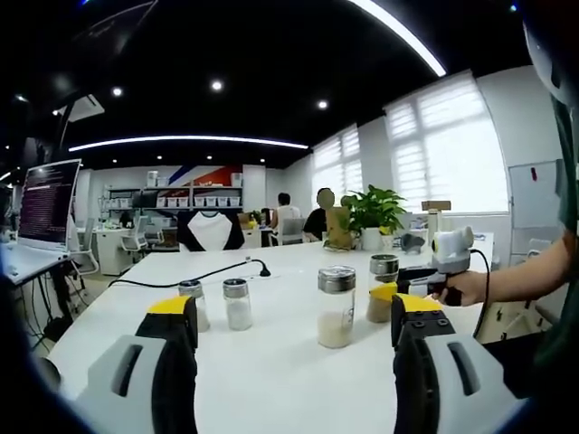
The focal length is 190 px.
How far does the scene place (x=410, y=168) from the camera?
224.5cm

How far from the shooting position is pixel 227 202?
16.056 ft

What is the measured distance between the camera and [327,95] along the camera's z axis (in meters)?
2.672

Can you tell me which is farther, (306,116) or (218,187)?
(218,187)

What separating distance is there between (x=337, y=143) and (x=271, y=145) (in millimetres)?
1967

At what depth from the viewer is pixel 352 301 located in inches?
9.25

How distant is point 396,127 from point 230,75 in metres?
2.540

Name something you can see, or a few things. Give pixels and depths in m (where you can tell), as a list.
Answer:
- white tabletop [271, 380]
- steel lid [336, 279]: 0.229 m

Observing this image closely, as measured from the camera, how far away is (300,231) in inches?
119.65

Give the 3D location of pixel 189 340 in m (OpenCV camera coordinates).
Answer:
(-0.054, 0.065, 0.070)

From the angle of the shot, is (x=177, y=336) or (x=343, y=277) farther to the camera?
(x=343, y=277)

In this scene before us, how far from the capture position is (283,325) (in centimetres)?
30.4

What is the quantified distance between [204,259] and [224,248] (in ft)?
1.172

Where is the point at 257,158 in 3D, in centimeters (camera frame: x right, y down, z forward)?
(-114.7, -164.6, 539.7)

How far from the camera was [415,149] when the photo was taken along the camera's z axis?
2120 millimetres

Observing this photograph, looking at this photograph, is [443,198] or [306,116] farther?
[306,116]

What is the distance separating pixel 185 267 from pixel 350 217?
2.833 ft

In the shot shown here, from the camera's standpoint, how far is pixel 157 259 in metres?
0.728
